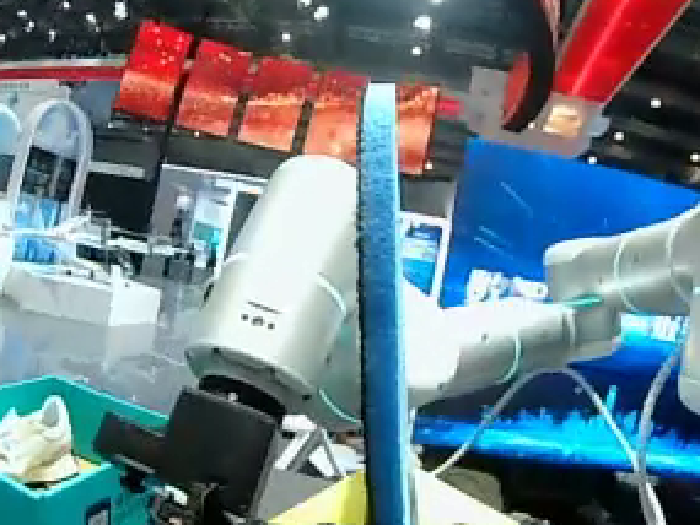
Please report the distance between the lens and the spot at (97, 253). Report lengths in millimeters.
~5572 millimeters
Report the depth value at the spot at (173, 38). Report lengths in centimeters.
~673.9 centimeters
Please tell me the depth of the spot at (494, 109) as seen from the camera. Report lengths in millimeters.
~6475 millimeters
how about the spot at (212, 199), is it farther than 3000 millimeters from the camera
Yes
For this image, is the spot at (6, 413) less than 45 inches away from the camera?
Yes
